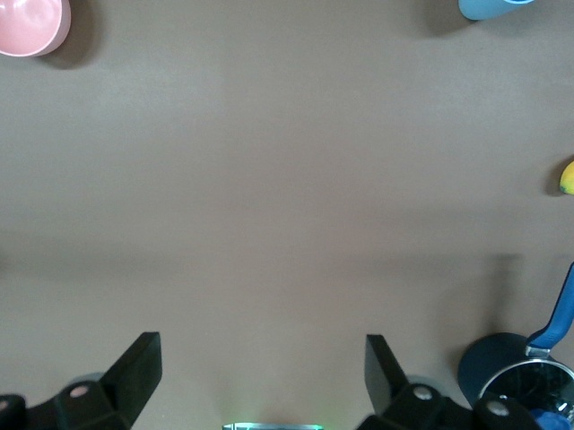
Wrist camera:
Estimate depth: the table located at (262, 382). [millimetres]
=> About 645 mm from the camera.
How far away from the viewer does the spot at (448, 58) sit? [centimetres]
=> Somewhere near 50.4 cm.
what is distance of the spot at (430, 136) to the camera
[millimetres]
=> Depth: 531 mm.
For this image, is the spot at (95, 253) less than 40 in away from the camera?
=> yes
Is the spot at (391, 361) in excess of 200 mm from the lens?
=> no
